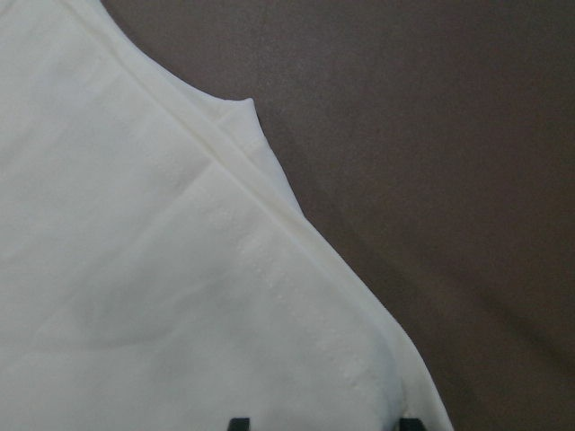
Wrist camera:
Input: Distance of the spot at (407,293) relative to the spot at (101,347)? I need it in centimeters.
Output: About 12.7 cm.
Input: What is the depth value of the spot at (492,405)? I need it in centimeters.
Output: Around 14.5 cm.
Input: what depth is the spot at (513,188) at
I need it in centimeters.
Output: The camera is 16.5 cm from the spot at (513,188).
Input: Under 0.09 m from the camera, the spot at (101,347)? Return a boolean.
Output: false
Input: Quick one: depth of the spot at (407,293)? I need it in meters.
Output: 0.161 m, roughly.
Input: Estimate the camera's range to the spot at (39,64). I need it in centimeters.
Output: It's 22.1 cm away.
